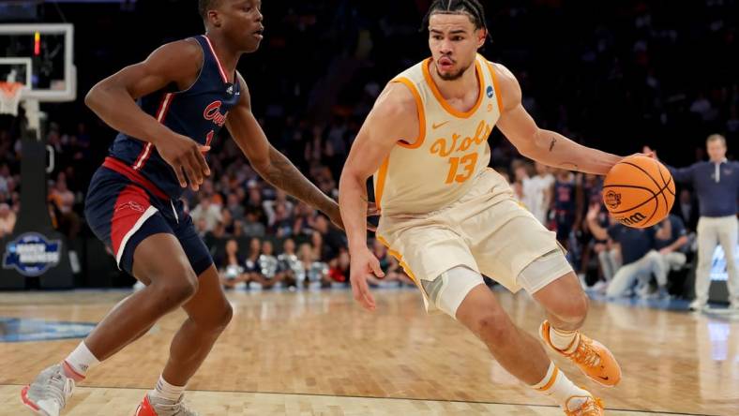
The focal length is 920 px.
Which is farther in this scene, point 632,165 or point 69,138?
point 69,138

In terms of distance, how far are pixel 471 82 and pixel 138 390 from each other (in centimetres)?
259

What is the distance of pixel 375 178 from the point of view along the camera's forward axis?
438 cm

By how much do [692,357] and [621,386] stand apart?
158 cm

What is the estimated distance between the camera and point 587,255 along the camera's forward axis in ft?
47.5

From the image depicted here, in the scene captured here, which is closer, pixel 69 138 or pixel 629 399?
pixel 629 399

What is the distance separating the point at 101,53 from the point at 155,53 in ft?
58.7

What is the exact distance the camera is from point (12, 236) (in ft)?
44.7

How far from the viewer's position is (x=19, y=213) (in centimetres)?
1372

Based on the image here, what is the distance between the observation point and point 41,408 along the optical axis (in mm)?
3732

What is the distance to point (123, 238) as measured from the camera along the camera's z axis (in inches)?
156

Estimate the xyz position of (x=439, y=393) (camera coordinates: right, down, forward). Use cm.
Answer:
(39, 105, 517)

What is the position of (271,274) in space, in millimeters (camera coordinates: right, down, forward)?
(-1643, 1108, 15430)

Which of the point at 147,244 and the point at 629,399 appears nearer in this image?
the point at 147,244

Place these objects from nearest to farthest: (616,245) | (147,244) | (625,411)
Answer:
(147,244) < (625,411) < (616,245)

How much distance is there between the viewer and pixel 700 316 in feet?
33.7

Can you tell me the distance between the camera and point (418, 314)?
1037 cm

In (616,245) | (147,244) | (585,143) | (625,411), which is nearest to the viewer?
(147,244)

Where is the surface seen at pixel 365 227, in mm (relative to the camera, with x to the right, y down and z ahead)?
(-18, 83, 3992)

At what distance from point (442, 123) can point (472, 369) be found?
8.11ft

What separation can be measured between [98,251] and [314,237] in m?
3.55

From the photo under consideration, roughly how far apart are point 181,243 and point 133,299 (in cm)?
44

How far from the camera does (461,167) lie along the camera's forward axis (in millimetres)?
4285
